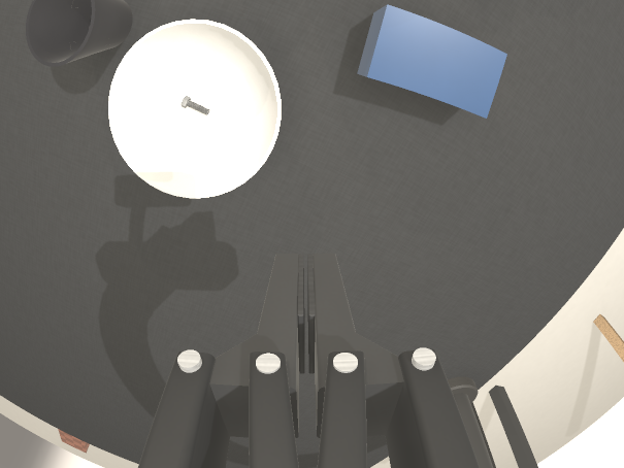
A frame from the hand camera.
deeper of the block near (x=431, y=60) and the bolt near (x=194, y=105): the bolt
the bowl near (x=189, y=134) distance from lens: 28.4 cm
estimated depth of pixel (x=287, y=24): 24.4 cm
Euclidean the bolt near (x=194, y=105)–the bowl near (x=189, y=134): 3.0 cm
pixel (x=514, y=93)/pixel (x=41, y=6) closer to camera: pixel (x=41, y=6)
